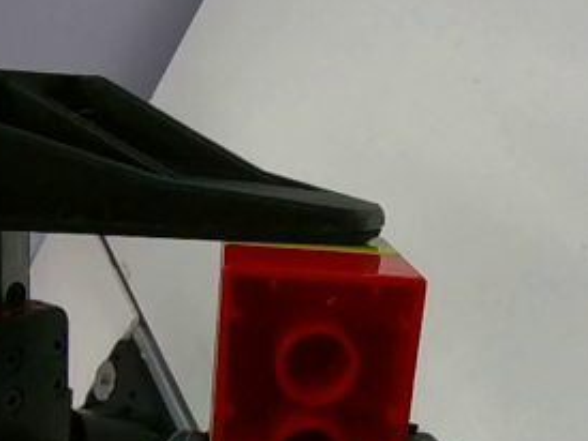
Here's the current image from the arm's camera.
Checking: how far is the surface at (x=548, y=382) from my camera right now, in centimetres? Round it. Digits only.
35
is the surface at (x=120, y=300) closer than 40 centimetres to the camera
no
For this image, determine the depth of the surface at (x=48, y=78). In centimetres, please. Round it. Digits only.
18
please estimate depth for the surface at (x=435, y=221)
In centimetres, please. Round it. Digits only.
43
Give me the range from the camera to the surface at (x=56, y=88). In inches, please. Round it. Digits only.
7
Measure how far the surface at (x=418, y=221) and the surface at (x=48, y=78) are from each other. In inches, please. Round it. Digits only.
11
